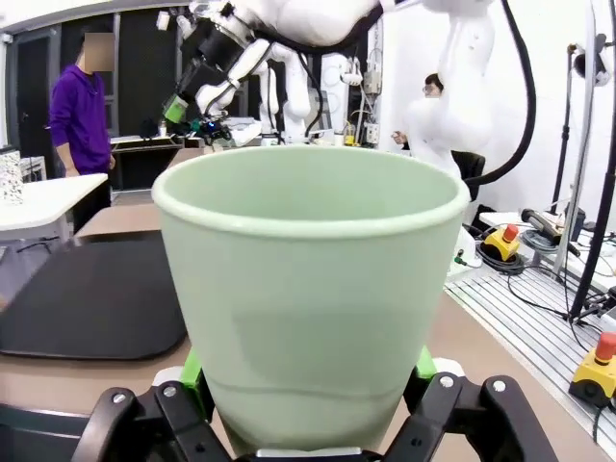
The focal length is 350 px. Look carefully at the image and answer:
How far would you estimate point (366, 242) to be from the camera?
0.061 meters

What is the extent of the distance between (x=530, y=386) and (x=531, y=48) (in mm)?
3073

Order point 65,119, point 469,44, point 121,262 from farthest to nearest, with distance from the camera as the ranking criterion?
point 65,119 > point 469,44 > point 121,262

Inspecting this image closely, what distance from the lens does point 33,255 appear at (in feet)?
7.669

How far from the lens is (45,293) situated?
37.9cm

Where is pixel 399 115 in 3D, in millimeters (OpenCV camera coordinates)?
(1200, -1571, 4228)

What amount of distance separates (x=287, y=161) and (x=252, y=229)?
7.4cm

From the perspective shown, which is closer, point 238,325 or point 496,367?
point 238,325

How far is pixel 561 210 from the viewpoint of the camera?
119.5 centimetres

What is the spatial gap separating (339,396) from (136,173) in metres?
4.610

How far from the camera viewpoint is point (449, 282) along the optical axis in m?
0.747

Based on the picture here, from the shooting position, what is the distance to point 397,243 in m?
0.063

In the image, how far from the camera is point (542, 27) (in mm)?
2015

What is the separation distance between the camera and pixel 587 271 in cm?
48.8

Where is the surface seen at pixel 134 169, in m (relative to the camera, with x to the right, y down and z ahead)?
(-2.207, -0.858, 4.017)

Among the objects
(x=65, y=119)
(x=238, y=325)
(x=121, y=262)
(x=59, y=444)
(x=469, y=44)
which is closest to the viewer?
(x=238, y=325)

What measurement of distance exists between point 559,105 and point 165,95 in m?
4.309

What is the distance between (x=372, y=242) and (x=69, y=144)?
2.143 meters

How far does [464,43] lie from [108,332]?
2.668 feet

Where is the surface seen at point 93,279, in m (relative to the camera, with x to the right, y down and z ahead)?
(-0.301, 0.060, 0.426)

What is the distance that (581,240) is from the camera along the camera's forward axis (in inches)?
36.95

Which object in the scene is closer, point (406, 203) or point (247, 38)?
point (406, 203)

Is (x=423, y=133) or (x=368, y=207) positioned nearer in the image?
(x=368, y=207)
